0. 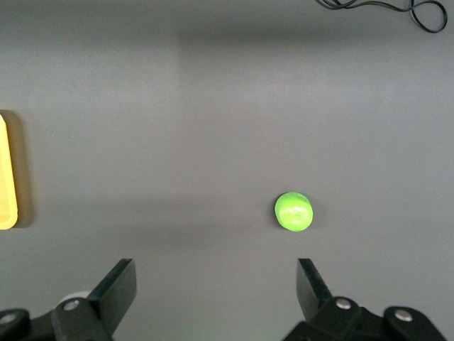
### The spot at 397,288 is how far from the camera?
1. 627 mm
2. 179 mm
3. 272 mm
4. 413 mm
1.

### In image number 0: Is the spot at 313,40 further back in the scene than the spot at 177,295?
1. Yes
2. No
2.

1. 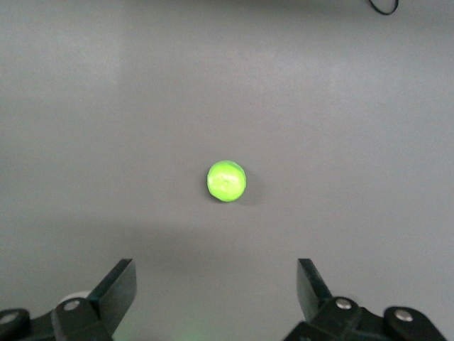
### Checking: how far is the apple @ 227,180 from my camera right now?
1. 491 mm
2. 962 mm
1.

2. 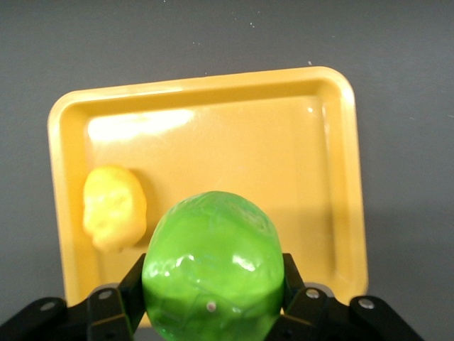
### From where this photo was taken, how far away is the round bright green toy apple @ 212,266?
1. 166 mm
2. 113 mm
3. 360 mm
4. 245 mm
2.

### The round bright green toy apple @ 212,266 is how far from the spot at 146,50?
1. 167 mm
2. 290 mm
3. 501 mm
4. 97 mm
2.

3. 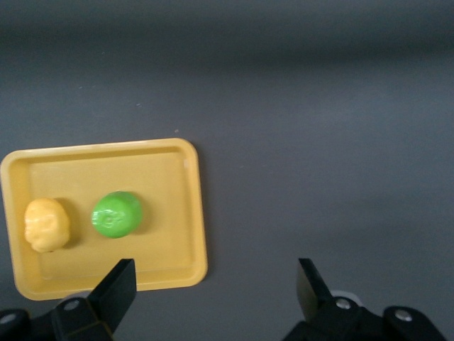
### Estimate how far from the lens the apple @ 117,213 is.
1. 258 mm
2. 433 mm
2.

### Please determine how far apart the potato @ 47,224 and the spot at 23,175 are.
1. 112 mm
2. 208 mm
1.

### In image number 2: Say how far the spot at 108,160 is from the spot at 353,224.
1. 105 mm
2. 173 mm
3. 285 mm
3.

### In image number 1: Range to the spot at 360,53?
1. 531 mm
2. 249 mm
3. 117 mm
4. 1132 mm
1.

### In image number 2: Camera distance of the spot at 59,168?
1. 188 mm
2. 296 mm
2.

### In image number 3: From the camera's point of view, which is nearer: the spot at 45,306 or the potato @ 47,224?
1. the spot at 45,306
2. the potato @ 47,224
2.

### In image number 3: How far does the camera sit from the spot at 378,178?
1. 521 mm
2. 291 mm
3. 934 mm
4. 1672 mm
1.

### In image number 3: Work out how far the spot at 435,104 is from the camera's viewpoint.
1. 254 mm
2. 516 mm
2.

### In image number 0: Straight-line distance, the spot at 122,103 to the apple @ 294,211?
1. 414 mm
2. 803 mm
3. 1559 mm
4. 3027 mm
1.

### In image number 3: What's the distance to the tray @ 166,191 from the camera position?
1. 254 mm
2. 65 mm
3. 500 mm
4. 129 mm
3.

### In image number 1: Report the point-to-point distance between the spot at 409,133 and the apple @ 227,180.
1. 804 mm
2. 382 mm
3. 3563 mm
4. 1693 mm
2.

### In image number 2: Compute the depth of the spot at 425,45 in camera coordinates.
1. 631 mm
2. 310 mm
2.

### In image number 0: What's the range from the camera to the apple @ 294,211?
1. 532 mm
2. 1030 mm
1.

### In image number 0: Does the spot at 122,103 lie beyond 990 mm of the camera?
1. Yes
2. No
2.

